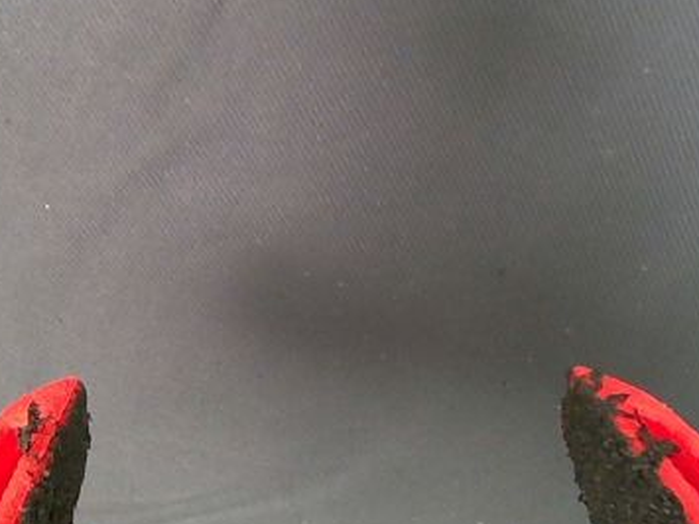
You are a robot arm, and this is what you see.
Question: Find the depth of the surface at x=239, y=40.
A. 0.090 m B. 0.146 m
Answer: B.

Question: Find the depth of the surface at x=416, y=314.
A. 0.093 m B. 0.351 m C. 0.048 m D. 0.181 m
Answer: D.

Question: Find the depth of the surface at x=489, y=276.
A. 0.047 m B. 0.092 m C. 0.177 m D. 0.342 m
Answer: C.

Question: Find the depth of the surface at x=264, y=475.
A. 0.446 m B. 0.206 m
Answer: B.

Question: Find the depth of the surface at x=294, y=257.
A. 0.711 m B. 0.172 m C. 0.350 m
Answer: B.

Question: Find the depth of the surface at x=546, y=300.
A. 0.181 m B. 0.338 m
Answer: A.

